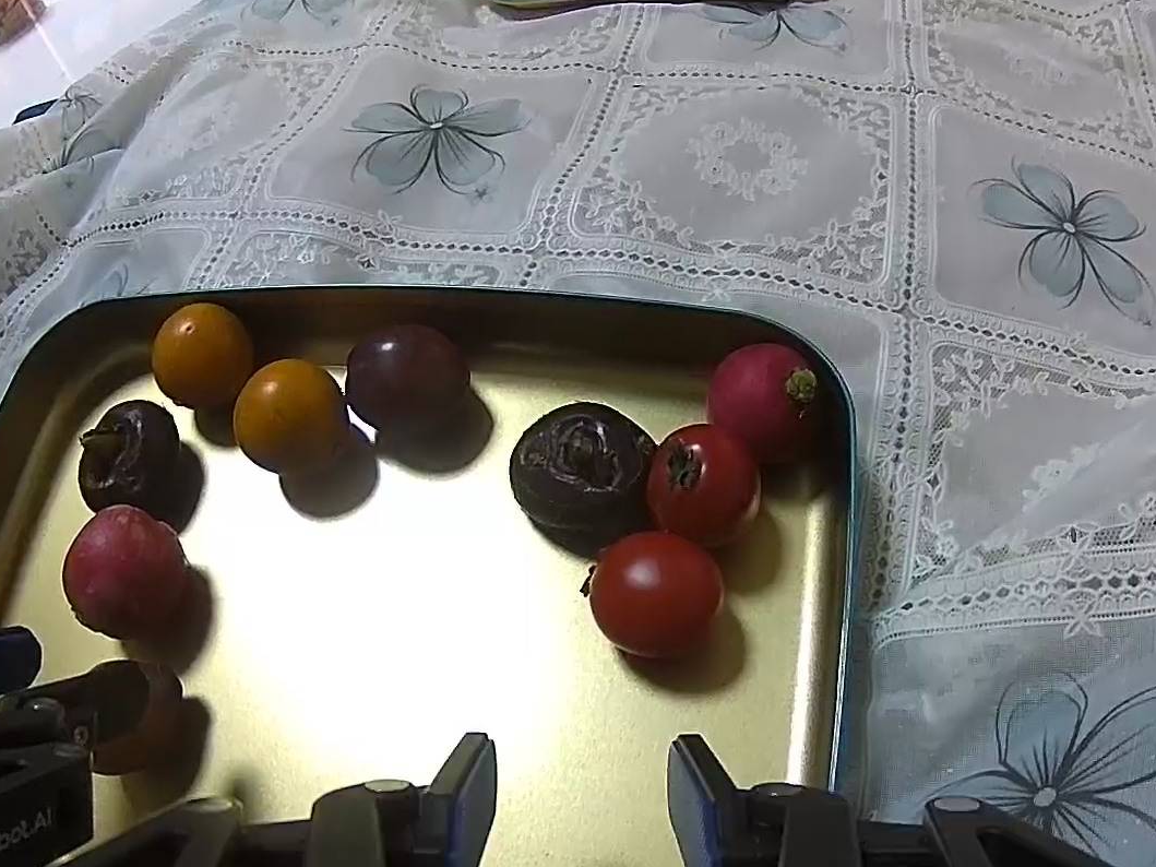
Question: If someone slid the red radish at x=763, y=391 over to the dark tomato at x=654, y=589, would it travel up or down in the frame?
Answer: down

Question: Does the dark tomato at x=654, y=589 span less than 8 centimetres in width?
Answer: Yes.

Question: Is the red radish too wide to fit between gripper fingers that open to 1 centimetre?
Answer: Yes.

